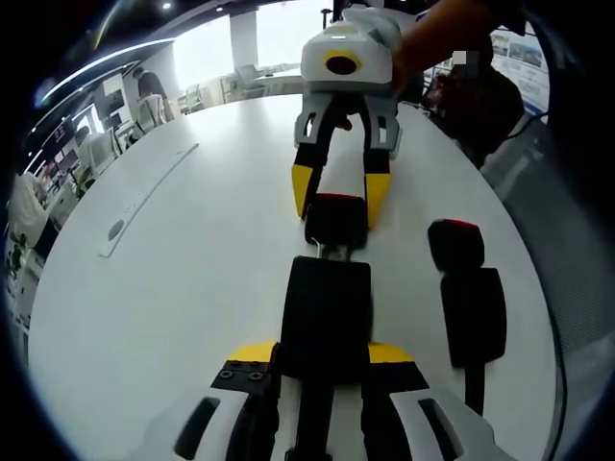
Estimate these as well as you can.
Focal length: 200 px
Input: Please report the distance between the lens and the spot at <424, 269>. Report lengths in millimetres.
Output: ~158 mm.
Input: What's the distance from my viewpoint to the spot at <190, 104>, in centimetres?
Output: ~260.6 cm.
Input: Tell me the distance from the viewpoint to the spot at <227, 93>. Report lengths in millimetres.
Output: ~2959 mm.
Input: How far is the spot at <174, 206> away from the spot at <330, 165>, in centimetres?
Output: ~21.6 cm.
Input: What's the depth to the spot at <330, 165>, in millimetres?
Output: ~254 mm.
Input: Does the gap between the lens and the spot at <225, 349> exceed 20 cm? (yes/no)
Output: No.
